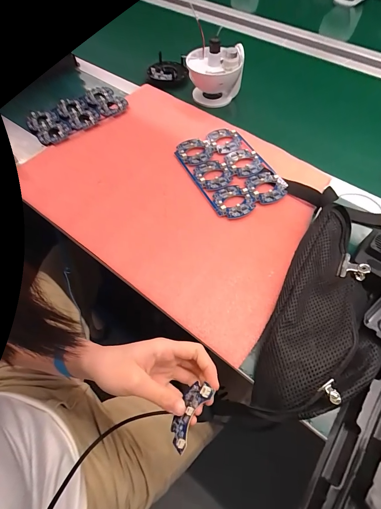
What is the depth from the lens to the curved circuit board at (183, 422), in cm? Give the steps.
Edge pixels: (206, 382), (172, 443)
Real span across the view ≈ 6.9 cm
Span in the image = √((206 - 172)² + (443 - 382)²) = 70 px
Focal length ≈ 260 px
Depth = focal length · real span / span in the image = 260 · 6.9 / 70 = 25.6 cm
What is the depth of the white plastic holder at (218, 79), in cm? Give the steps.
Edge pixels: (209, 45), (209, 108)
Real span across the view ≈ 14.1 cm
Span in the image = 108 - 45 = 63 px
Depth = focal length · real span / span in the image = 260 · 14.1 / 63 = 58.2 cm
